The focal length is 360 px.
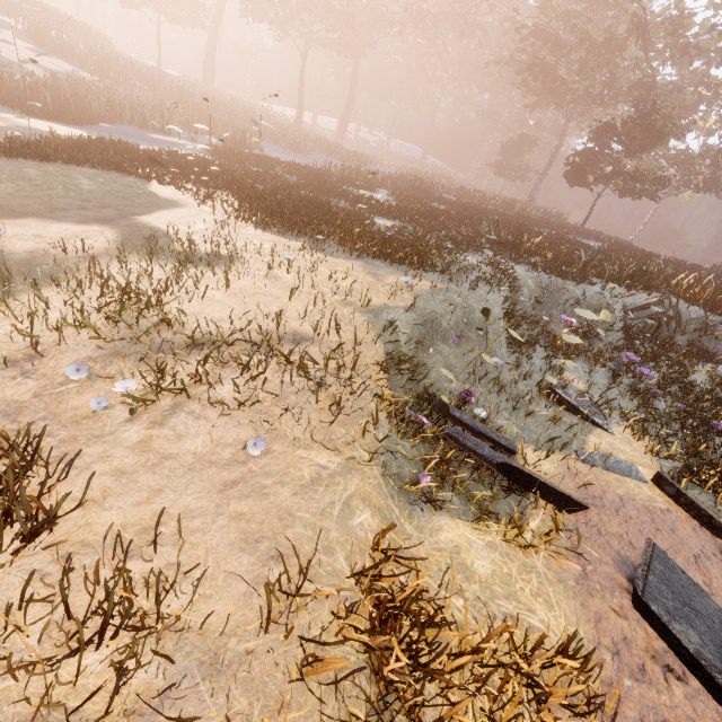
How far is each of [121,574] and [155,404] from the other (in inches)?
82.8

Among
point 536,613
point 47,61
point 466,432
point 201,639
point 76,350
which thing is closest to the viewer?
point 201,639

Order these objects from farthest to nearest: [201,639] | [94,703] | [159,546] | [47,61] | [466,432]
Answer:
[47,61] → [466,432] → [159,546] → [201,639] → [94,703]

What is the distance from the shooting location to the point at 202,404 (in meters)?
4.12

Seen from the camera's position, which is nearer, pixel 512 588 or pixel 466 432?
pixel 512 588

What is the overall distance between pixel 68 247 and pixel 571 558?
915cm

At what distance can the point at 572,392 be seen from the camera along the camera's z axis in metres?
7.25

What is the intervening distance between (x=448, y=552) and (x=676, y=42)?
43.1 meters

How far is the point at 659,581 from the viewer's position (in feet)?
13.1

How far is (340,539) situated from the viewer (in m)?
3.30

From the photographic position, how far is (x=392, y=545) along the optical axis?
360 cm

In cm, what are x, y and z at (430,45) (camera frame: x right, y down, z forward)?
(940, -4272, 4891)

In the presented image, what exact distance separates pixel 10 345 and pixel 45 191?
240 inches

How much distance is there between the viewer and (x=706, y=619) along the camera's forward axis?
3.77m

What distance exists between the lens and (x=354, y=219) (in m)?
11.4

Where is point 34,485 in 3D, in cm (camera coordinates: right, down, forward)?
(-292, 112, 323)

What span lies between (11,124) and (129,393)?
48.5ft

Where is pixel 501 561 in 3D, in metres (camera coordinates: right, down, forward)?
(1.49, 2.13, 3.84)

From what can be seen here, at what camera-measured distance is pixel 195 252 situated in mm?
7238

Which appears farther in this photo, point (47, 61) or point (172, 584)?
point (47, 61)

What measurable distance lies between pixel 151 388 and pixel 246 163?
16975 mm

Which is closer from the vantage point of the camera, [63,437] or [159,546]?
[159,546]

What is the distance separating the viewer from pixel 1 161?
855 cm
